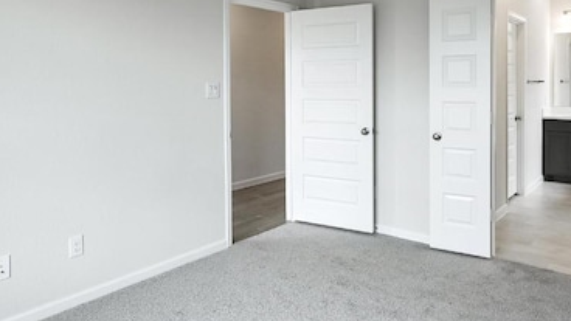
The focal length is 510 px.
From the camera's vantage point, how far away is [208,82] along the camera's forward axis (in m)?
3.93

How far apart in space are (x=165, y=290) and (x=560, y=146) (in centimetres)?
545

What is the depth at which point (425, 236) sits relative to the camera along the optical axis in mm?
4228

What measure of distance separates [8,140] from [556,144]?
6246mm

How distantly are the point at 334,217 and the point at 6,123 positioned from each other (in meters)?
2.83

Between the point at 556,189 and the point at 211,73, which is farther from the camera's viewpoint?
the point at 556,189

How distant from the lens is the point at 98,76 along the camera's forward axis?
10.4 ft

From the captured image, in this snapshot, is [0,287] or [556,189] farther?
[556,189]

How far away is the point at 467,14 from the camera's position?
3.66 meters

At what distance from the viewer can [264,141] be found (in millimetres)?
7091

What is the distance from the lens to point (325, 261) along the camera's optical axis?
151 inches

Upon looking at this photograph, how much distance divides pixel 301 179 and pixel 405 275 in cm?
163

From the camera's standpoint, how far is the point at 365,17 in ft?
14.1

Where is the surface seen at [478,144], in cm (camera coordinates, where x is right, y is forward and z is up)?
(145, 372, 12)

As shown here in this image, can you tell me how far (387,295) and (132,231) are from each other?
172cm

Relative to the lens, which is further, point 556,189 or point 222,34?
point 556,189

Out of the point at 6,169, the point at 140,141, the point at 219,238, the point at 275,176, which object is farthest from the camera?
the point at 275,176

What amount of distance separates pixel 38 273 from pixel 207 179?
1390mm

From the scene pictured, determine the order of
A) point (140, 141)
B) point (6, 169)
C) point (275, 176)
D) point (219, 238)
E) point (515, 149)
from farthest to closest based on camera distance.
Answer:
point (275, 176) → point (515, 149) → point (219, 238) → point (140, 141) → point (6, 169)

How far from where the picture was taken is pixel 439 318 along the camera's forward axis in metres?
2.83

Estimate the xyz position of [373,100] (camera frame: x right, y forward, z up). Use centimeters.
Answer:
(77, 438, 53)

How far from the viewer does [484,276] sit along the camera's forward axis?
3.44 m

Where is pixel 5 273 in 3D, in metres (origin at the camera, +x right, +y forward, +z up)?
(-1.50, 2.82, -0.60)
